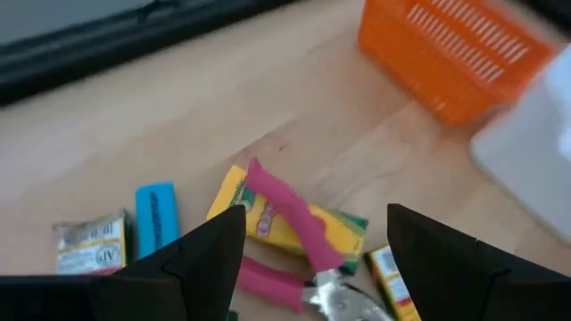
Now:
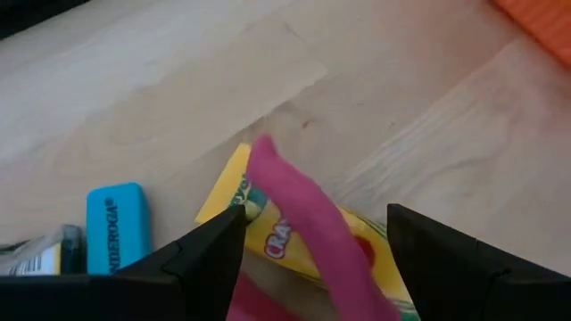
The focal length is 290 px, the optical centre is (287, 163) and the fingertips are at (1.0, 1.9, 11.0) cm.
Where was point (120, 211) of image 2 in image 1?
[160, 201]
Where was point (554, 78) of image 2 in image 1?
[433, 125]
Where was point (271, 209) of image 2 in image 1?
[259, 202]
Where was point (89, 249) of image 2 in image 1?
[139, 225]
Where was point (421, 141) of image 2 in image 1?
[357, 160]
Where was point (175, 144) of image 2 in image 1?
[192, 160]
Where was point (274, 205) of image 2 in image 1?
[260, 200]
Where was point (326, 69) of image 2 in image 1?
[293, 114]
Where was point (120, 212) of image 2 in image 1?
[160, 202]
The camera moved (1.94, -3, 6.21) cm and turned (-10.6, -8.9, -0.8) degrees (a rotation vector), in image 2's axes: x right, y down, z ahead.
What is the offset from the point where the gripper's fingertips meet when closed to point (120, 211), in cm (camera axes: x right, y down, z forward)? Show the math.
Match in image 1: (160, 201)
Lens distortion: small
Without the rotation = (160, 201) rotated by (10.6, 8.9, 0.8) degrees = (211, 145)
Disparity in x = 211 − 120 = 91 px
Pixels from centre = 211 − 287 = -76 px
Depth = (focal length × move right − pixels from centre × move ahead) ÷ disparity = (290 × 1.94 − (-76) × 6.21) ÷ 91 = (562.6 − (-471.96)) ÷ 91 = 1034.56 ÷ 91 = 11.4 cm
Right of the camera = (x − centre x) × depth ÷ focal length = (120 − 287) × 11.4 ÷ 290 = -6.6 cm
Down from the camera = (y − centre y) × depth ÷ focal length = (211 − 163) × 11.4 ÷ 290 = 1.9 cm
Offset = (right, down, depth) − fingertips = (-6.6, 1.9, 11.4) − (1.0, 1.9, 11.0) = (-7.6, 0.0, 0.4) cm
Between the fingers? no
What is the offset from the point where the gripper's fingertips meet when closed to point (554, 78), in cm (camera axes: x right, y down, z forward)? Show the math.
Match in image 1: (433, 125)
Lens distortion: small
Without the rotation = (433, 125) rotated by (10.6, 8.9, 0.8) degrees = (504, 64)
Disparity in x = 504 − 554 = -50 px
Pixels from centre = 504 − 287 = 217 px
Depth = (focal length × move right − pixels from centre × move ahead) ÷ disparity = (290 × 1.94 − 217 × 6.21) ÷ (-50) = (562.6 − 1347.57) ÷ (-50) = -784.97 ÷ (-50) = 15.7 cm
Right of the camera ≈ 14.6 cm
Down from the camera ≈ -4.7 cm
Offset = (right, down, depth) − fingertips = (14.6, -4.7, 15.7) − (1.0, 1.9, 11.0) = (13.6, -6.6, 4.7) cm
Between the fingers? no
